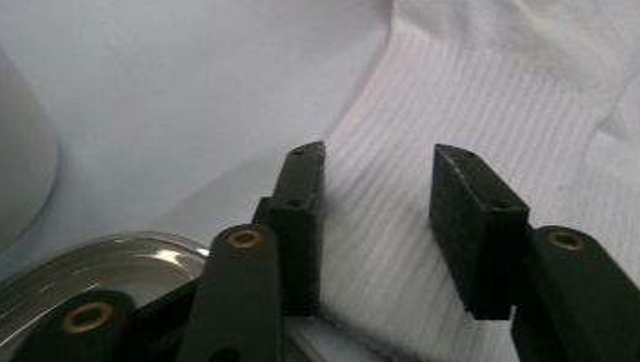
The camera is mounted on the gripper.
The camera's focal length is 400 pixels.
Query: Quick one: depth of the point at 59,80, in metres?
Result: 0.12m from the camera.
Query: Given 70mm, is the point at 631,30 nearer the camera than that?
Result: No
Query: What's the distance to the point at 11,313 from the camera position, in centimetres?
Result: I'd estimate 9cm.
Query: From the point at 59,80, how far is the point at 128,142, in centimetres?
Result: It's about 3cm.
